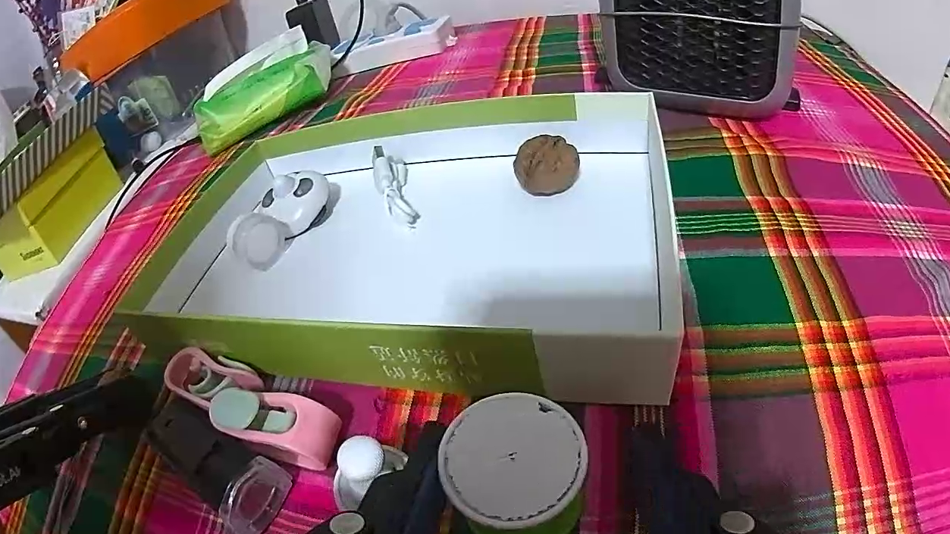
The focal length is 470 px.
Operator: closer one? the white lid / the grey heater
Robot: The white lid
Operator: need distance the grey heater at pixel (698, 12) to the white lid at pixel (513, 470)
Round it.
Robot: 10 in
